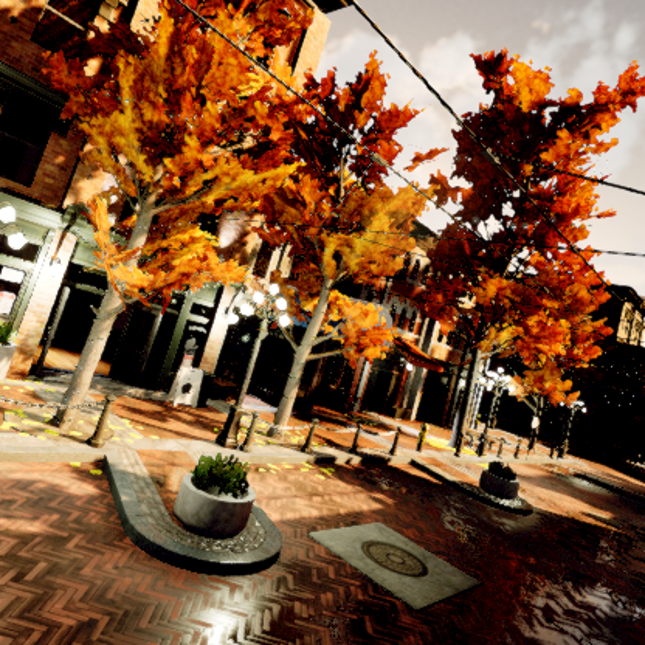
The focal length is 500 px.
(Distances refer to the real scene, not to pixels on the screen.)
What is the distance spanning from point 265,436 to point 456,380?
1821 centimetres

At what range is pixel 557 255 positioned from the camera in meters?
18.4

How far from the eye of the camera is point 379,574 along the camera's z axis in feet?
24.8

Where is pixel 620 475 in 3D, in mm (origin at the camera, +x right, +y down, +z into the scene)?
(18258, 9078, 31489)

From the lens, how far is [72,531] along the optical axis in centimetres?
625

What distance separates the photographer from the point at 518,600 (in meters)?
8.19

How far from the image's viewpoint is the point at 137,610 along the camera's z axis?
521cm

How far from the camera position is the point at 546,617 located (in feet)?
25.9

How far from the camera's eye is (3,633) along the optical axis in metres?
4.41

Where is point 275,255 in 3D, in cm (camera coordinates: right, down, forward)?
(-159, -239, 1676)

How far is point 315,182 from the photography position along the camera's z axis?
466 inches

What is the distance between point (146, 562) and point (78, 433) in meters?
3.95

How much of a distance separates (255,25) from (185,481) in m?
9.08

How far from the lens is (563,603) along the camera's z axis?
861 centimetres

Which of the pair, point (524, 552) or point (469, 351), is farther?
point (469, 351)

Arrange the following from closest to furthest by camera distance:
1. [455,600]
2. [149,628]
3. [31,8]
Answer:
[149,628]
[455,600]
[31,8]

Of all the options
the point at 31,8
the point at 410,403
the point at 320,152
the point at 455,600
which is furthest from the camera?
the point at 410,403

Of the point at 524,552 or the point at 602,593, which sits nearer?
the point at 602,593

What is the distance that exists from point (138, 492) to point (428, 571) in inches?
181

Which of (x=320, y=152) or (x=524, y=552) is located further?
(x=320, y=152)

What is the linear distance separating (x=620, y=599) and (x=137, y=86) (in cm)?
1238

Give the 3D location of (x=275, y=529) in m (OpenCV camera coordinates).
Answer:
(-0.68, 2.96, 7.65)

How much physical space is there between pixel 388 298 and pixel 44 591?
1979 centimetres
